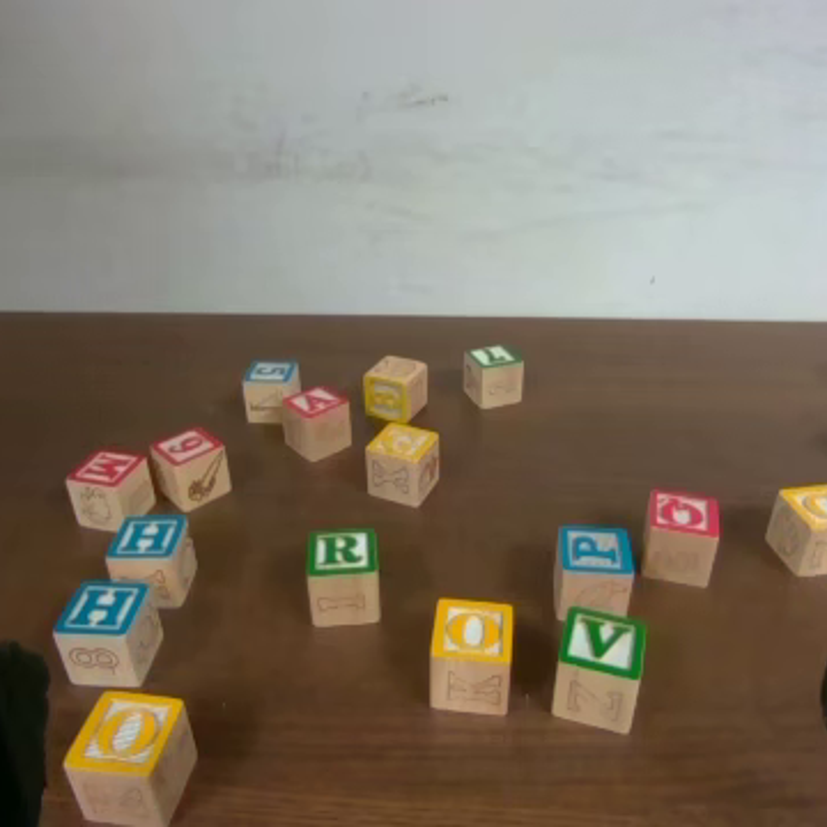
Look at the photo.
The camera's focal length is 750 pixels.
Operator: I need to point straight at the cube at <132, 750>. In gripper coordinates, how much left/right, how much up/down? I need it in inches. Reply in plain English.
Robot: The sideways and vertical offset from the gripper's axis to the cube at <132, 750> is 3.6 in left and 5.3 in down.
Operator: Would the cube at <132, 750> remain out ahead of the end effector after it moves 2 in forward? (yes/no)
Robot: Yes
